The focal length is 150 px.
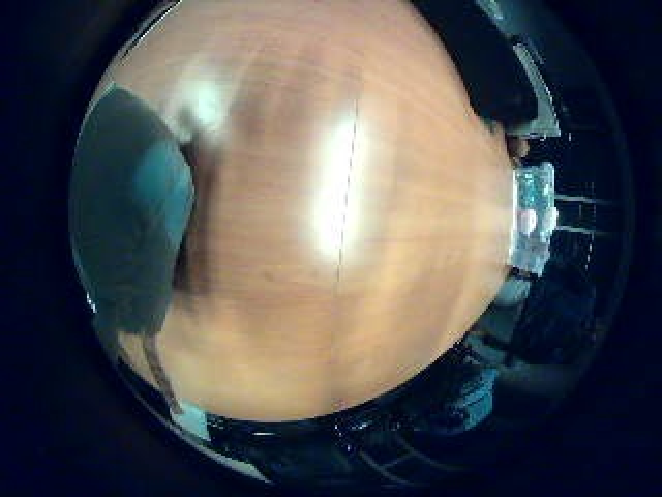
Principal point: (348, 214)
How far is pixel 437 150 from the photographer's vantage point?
161 millimetres

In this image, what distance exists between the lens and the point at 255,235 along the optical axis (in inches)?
3.52

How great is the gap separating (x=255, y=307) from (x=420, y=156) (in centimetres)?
20.1

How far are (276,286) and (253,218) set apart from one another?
0.051 m

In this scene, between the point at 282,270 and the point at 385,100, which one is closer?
the point at 282,270

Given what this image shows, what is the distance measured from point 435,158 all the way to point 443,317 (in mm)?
264

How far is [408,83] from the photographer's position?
0.137 meters

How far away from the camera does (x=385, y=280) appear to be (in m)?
0.140

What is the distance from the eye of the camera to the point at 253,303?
9.0 centimetres

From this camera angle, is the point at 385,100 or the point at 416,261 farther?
the point at 416,261

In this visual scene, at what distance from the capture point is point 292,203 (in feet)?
0.324

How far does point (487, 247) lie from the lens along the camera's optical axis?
277 millimetres

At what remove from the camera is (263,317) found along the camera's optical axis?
0.305 feet

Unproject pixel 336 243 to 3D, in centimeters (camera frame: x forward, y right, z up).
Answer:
(11.5, -1.1, -2.3)

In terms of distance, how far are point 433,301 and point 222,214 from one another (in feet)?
0.850

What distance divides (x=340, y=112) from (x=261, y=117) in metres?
0.058

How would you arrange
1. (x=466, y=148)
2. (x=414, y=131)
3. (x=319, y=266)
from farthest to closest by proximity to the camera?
1. (x=466, y=148)
2. (x=414, y=131)
3. (x=319, y=266)

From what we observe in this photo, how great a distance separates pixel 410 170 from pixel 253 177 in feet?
0.439

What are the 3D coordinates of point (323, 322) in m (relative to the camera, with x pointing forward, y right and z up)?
(0.115, -0.023, -0.094)

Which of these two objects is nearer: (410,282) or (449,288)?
(410,282)

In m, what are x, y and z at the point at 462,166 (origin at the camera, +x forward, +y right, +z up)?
(0.191, 0.164, 0.068)

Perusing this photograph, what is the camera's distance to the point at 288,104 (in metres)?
0.090

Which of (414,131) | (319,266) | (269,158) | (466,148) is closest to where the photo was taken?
(269,158)
